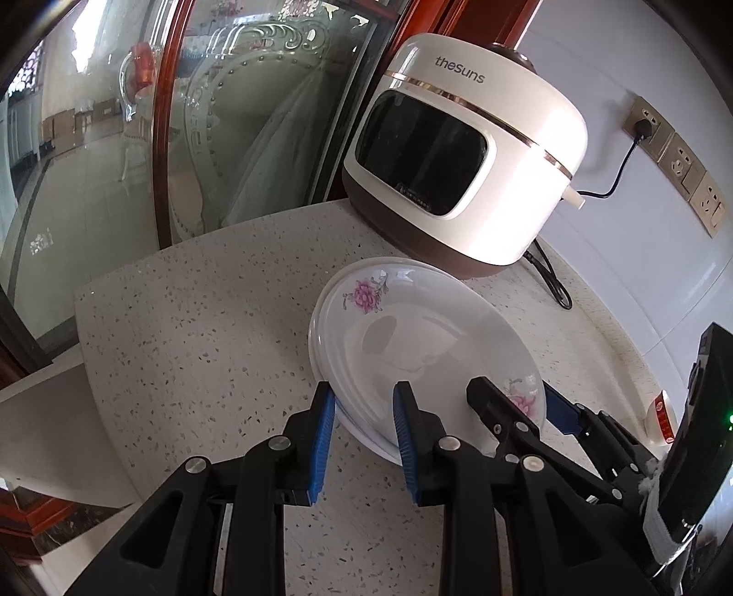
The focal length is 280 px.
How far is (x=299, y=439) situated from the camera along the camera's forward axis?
82 millimetres

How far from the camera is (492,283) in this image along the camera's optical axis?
35.1cm

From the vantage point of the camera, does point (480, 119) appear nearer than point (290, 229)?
Yes

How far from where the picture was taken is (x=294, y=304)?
0.235 meters

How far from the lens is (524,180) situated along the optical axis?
0.195 metres

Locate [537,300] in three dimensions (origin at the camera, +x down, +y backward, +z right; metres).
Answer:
(-0.018, -0.380, 0.274)

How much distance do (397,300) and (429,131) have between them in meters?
0.147

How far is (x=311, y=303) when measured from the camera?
244 millimetres

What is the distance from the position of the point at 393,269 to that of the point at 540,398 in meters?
0.134

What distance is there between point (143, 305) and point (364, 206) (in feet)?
0.789

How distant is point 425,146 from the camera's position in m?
0.204

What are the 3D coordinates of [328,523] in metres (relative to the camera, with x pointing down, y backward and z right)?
(0.131, -0.137, -0.021)

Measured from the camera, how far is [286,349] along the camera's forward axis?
20.6 cm

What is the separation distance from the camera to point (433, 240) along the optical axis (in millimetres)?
253

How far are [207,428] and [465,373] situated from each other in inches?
6.90

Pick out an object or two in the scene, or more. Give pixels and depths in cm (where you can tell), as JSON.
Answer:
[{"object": "wall socket", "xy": [663, 142]}, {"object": "speckled counter", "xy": [206, 330], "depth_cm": 19.0}, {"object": "white rice cooker", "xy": [462, 169], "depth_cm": 19.6}]

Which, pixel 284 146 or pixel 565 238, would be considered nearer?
pixel 565 238

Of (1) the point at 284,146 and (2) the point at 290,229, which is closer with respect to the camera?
(2) the point at 290,229
